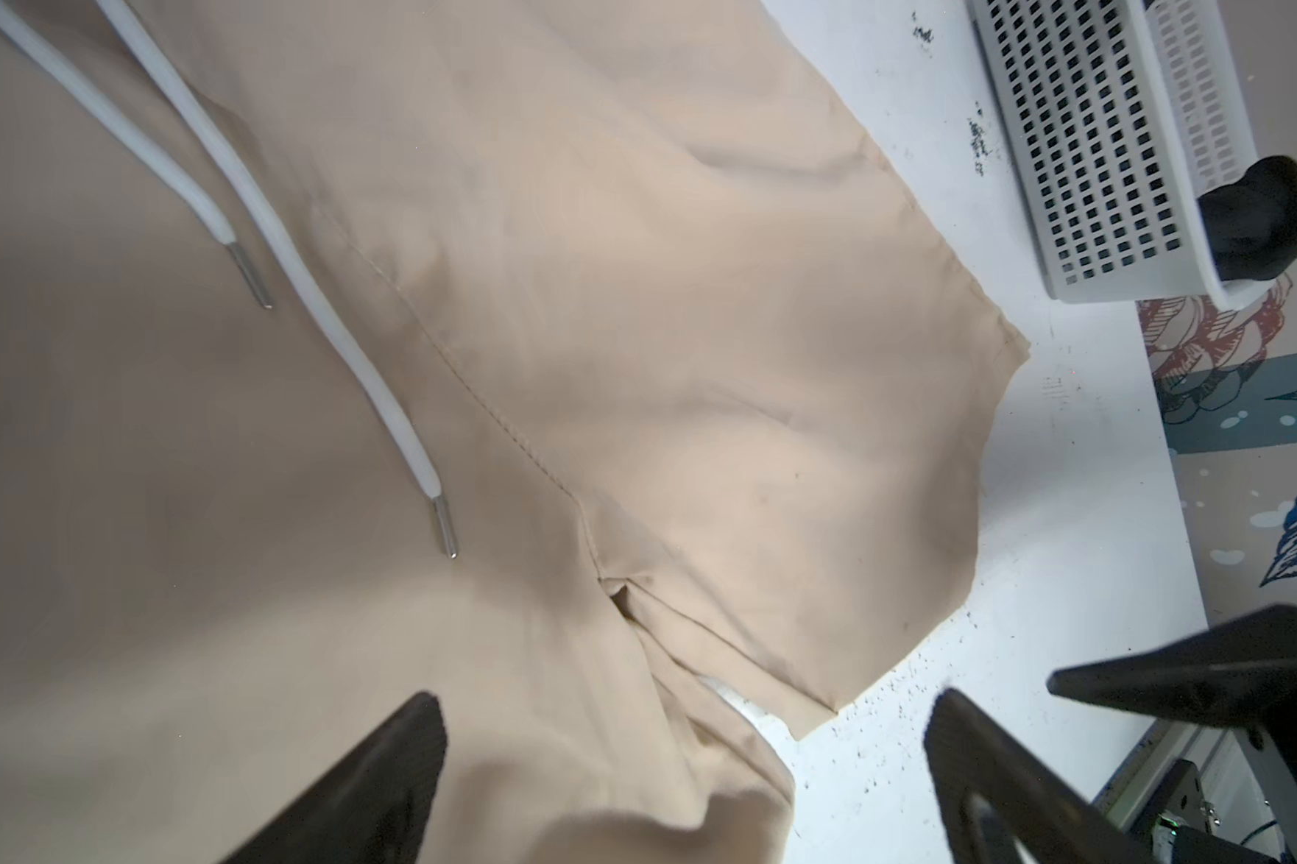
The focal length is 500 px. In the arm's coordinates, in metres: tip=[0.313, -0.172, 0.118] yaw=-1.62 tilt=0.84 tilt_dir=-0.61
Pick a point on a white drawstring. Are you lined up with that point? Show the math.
White drawstring: pixel (363, 366)
Going straight down, the gripper lands at: (535, 638)
Offset right in the image ≈ -0.061 m
Offset up in the image ≈ 0.084 m
Image right, in the arm's axes = (cos(yaw), sin(yaw)) = (cos(-1.62), sin(-1.62)) = (-0.049, -0.999)
Image up, in the arm's axes = (-sin(yaw), cos(yaw)) = (0.999, -0.049)
Move = offset right * image right + offset up * image up = -0.061 * (-0.049, -0.999) + 0.084 * (0.999, -0.049) = (0.087, 0.057) m
Goal = tip + move = (0.313, -0.172) + (0.087, 0.057) = (0.400, -0.115) m
Distance to move = sqrt(0.087^2 + 0.057^2) = 0.104 m
Lined up (within 0.02 m)? 0.104 >= 0.02, so no
